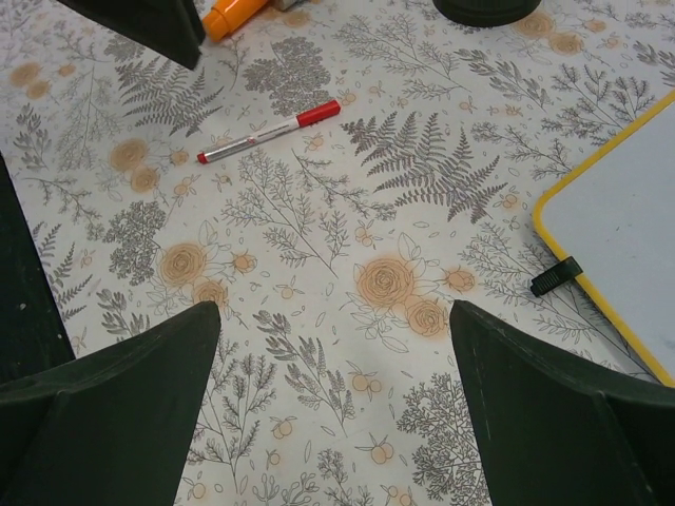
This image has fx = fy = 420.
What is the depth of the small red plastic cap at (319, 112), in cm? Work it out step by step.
Real size ≈ 4.1 cm
Endpoints: (299, 122), (338, 105)
Size in pixels = √((338 - 299)² + (122 - 105)²) = 43 px
Distance = focal length × real size / size in pixels = 420 × 4.1 / 43 = 40.0 cm
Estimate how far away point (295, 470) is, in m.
0.273
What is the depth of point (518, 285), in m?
0.305
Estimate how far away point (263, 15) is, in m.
0.475
